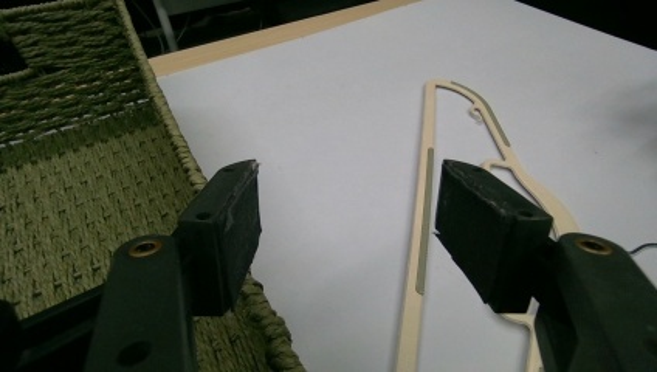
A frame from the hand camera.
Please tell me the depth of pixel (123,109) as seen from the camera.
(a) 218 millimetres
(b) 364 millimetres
(b) 364 millimetres

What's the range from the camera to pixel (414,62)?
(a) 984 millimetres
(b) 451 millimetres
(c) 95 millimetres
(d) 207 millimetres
(b) 451 millimetres

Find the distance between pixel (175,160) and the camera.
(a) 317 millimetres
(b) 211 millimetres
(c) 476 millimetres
(a) 317 millimetres

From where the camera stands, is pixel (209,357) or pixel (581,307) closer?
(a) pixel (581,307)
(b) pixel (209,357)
(a) pixel (581,307)

